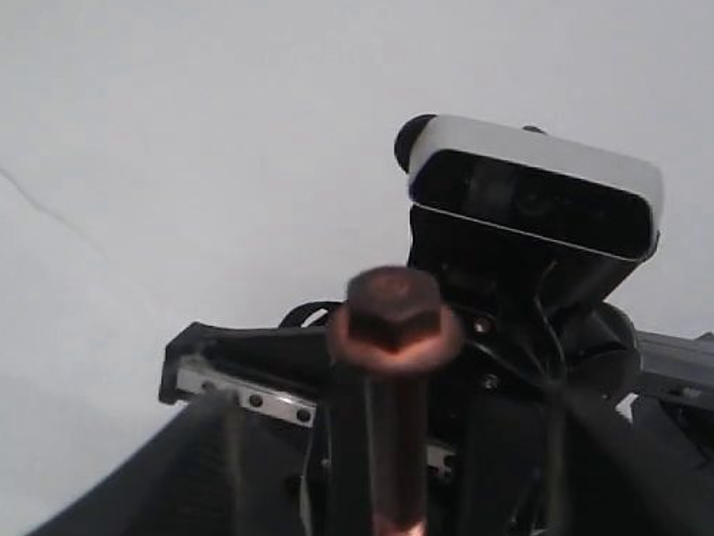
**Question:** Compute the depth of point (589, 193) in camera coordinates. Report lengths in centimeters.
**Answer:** About 21 centimeters.

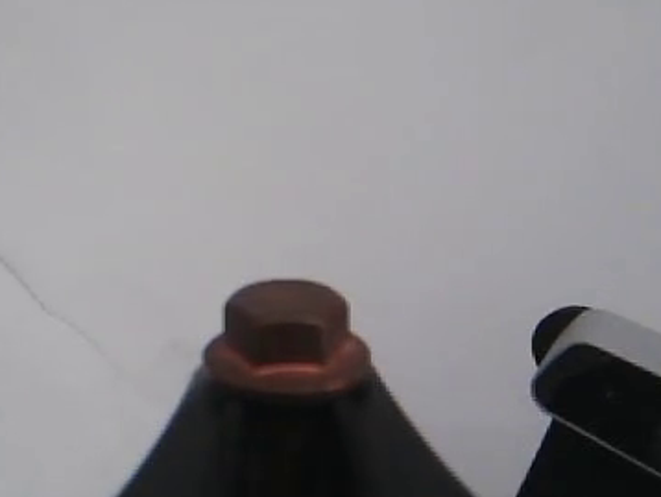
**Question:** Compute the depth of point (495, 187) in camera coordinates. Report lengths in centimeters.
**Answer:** About 66 centimeters.

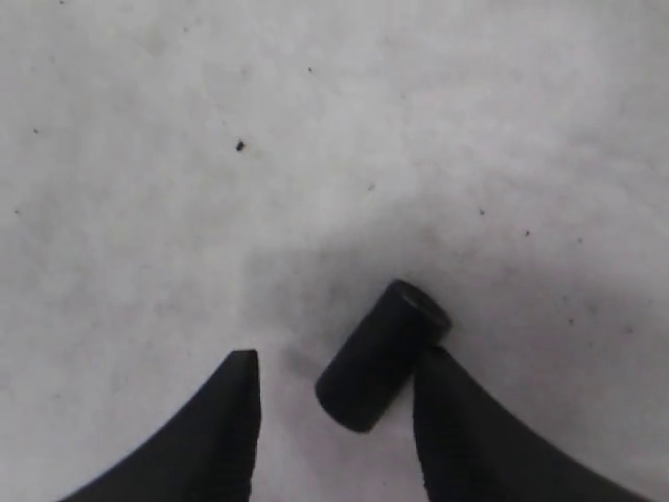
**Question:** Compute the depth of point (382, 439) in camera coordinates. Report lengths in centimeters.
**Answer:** About 14 centimeters.

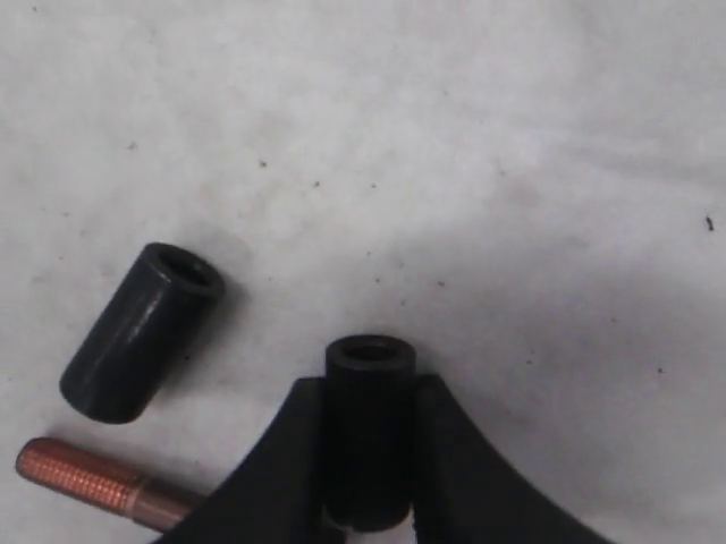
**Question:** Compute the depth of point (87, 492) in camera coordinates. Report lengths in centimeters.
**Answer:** About 12 centimeters.

